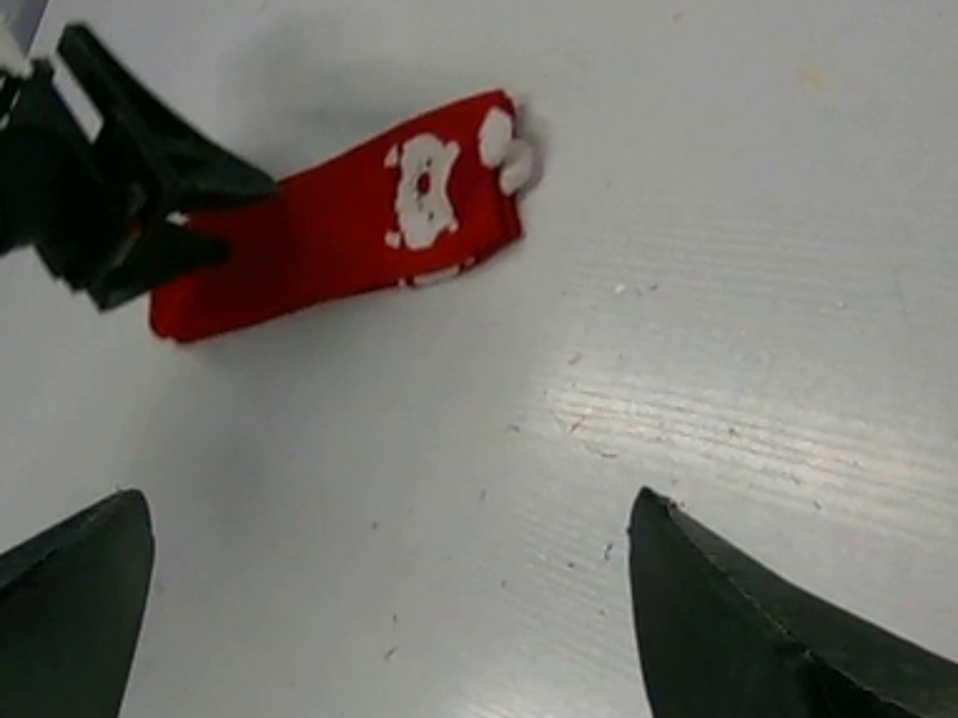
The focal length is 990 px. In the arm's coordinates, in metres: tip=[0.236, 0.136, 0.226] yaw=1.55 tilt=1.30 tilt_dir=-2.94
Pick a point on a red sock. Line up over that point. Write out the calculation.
Red sock: at (415, 204)
Going straight down, the gripper lands at: (845, 641)
Offset right in the picture ~ -0.161 m
Offset up in the picture ~ 0.208 m
Picture right, in the arm's axes = (cos(yaw), sin(yaw)) = (cos(1.55), sin(1.55)) = (0.021, 1.000)
Picture up, in the arm's axes = (-sin(yaw), cos(yaw)) = (-1.000, 0.021)
Move = offset right * picture right + offset up * picture up = -0.161 * (0.021, 1.000) + 0.208 * (-1.000, 0.021) = (-0.211, -0.157) m
Goal = tip + move = (0.236, 0.136) + (-0.211, -0.157) = (0.025, -0.021) m
Distance to move = sqrt((-0.211)**2 + (-0.157)**2) = 0.263 m
Lined up before moving (within 0.02 m)? 0.263 >= 0.02, so no
